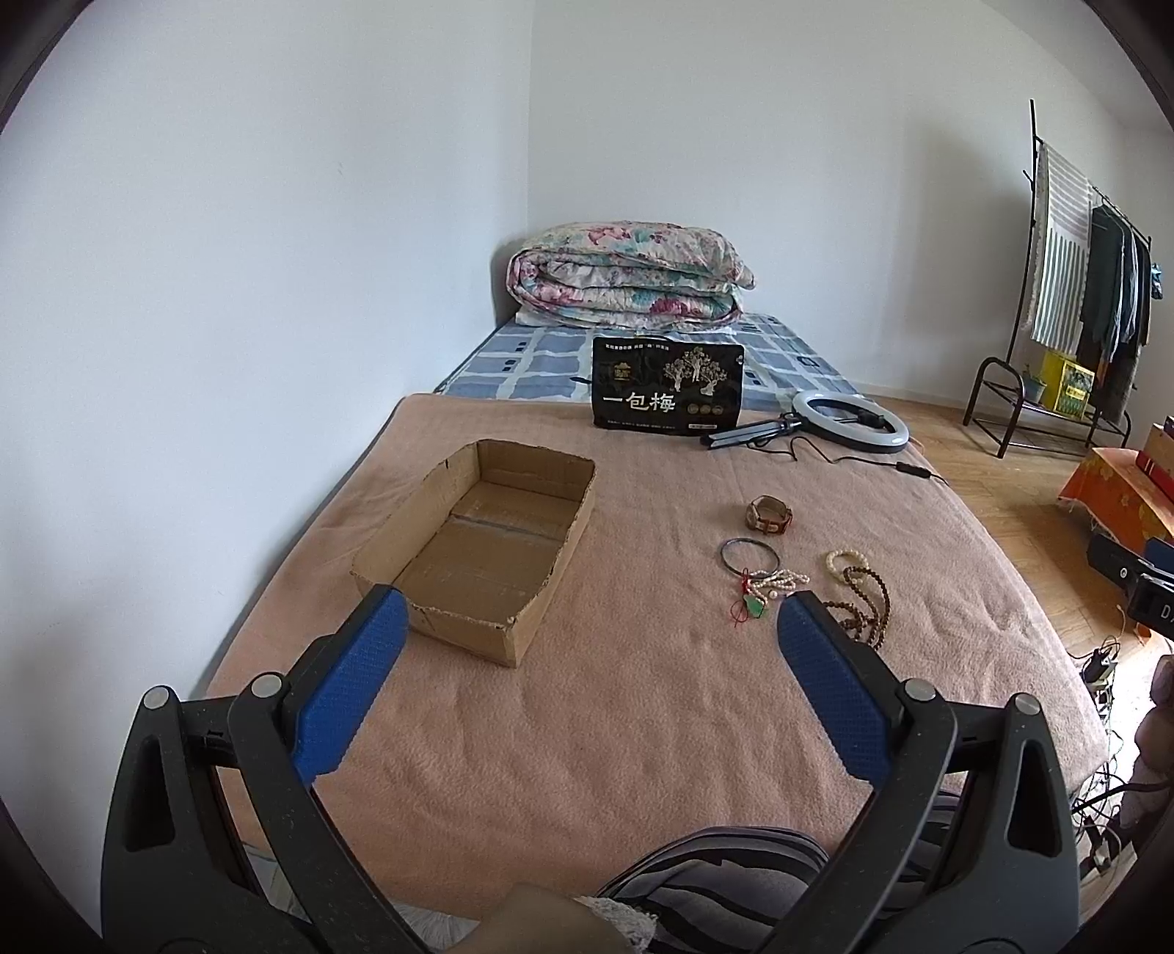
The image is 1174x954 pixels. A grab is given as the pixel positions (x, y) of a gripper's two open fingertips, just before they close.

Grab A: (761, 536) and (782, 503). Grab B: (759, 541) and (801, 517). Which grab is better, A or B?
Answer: A

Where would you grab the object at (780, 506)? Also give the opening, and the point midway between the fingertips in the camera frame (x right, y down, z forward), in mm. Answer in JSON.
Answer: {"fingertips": [[739, 509], [796, 527]], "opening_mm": 78, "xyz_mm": [223, 69, 531]}

